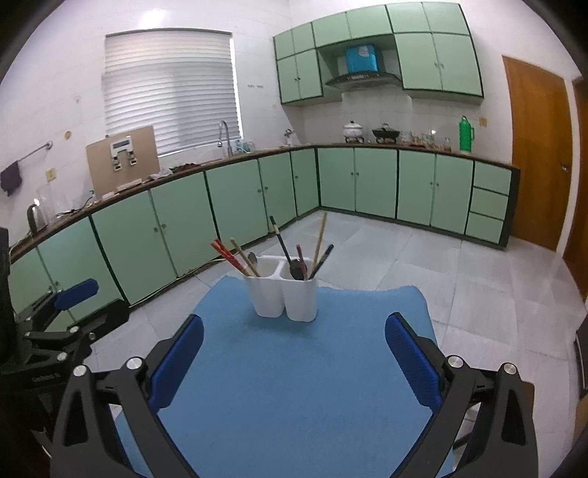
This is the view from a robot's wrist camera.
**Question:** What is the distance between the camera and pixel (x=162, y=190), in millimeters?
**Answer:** 1279

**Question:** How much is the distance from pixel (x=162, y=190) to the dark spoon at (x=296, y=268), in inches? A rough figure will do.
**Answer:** 50

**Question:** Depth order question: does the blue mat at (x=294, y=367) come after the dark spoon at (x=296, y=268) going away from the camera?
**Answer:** No.

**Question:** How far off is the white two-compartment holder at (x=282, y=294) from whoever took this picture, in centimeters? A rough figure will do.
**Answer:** 46

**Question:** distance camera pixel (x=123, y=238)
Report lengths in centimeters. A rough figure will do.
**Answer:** 115

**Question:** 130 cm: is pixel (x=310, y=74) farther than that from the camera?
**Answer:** Yes.

